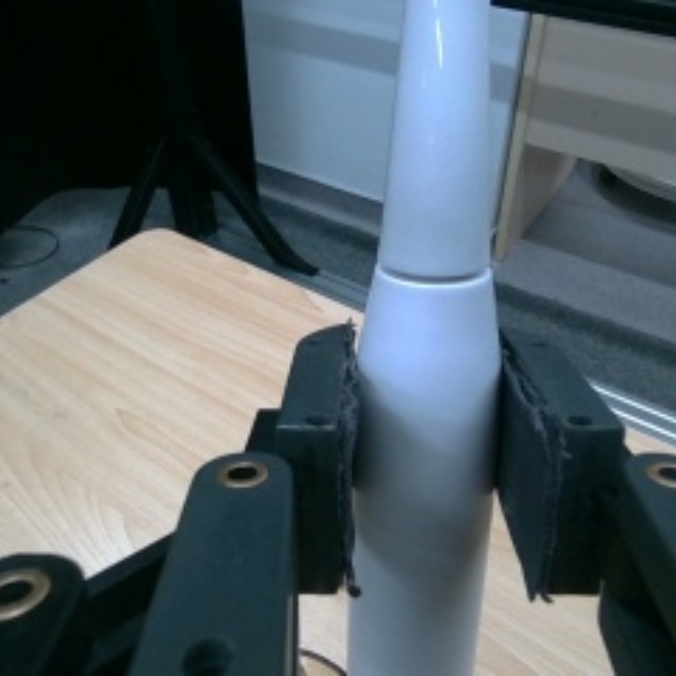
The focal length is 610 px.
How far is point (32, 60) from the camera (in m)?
1.31
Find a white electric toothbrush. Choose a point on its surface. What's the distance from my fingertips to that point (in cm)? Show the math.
Where the fingertips would meet: at (415, 384), depth ≈ 11.2 cm
White electric toothbrush: at (432, 339), depth ≈ 8.6 cm
Ahead = object depth - fingertip depth = 8.6 - 11.2 = -2.6 cm
Right of the fingertips ≈ 0.0 cm
Down from the fingertips ≈ -0.8 cm
Distance = √(ahead² + right² + down²) = √((-2.6)² + 0.0² + (-0.8)²) = 2.7 cm
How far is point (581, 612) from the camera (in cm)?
32.4
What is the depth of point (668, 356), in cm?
129.9
